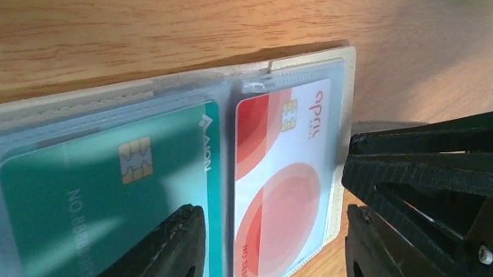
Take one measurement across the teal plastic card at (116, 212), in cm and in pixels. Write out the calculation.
Actual size: about 5.9 cm
Opposite edges: (9, 216), (221, 209)
Size in pixels = sqrt((221 - 9)^2 + (216 - 209)^2) = 212 px
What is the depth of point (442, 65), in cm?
27.0
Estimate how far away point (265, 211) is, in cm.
13.5
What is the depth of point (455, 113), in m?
0.335
